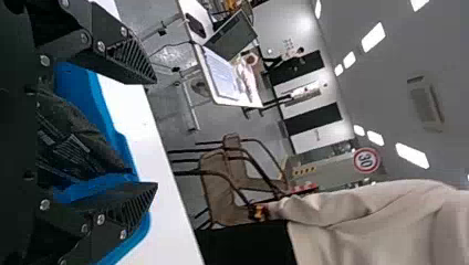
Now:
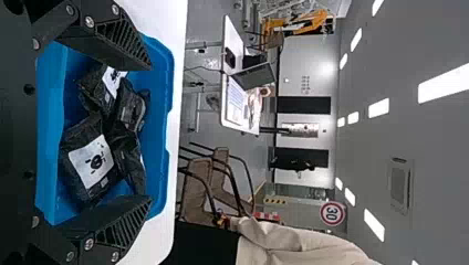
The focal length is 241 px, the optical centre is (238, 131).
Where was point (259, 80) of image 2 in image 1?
[239, 41]
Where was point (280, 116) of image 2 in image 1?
[277, 88]
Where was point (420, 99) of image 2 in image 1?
[415, 6]
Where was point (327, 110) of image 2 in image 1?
[321, 64]
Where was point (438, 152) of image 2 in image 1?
[458, 53]
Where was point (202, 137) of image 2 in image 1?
[208, 134]
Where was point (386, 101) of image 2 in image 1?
[379, 25]
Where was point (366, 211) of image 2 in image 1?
[398, 145]
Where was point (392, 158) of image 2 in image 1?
[407, 81]
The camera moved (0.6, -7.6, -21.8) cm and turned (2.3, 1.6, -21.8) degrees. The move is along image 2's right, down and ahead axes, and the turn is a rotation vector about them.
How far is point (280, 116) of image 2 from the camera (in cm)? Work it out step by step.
In image 1: (277, 88)
Lens distortion: small
With the camera's turn undone = (277, 88) rotated by (-2.3, -1.6, 21.8) degrees = (281, 114)
Parallax in y = 114 − 116 = -2 px, too small to triangulate
Depth by eye ≈ 752.6 cm
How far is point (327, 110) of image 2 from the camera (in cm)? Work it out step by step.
In image 1: (321, 64)
Lens distortion: small
With the camera's turn undone = (321, 64) rotated by (-2.3, -1.6, 21.8) degrees = (330, 108)
Parallax in x = 330 − 327 = 3 px, too small to triangulate
Depth by eye ≈ 732.7 cm
